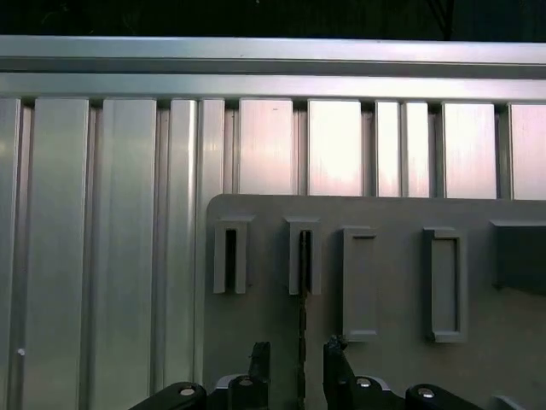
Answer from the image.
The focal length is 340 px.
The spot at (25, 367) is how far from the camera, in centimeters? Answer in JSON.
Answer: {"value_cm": 18.6}
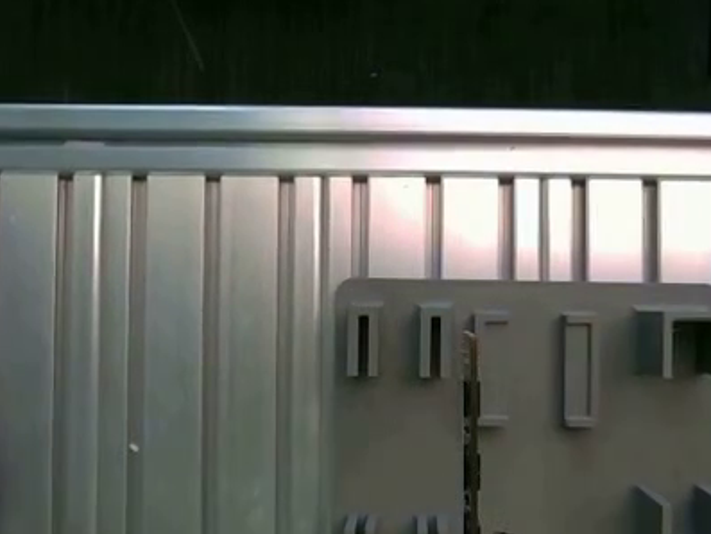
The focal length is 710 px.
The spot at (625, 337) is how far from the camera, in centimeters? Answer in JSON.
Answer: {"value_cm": 36.6}
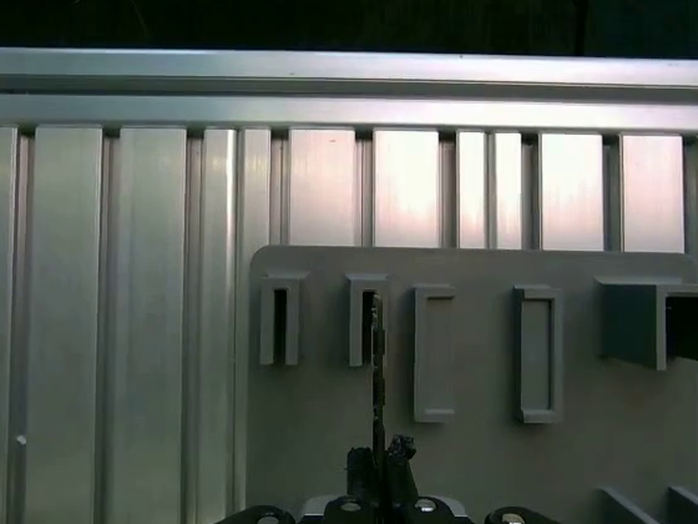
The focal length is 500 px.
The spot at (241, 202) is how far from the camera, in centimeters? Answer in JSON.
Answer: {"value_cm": 22.9}
